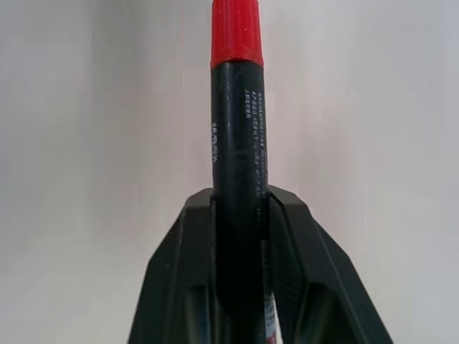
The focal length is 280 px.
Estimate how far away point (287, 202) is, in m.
0.07
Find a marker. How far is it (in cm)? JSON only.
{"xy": [239, 159], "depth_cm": 8.2}
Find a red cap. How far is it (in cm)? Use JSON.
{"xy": [237, 36], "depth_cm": 8.6}
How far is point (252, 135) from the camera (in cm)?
8.3
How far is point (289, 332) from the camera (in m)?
0.07
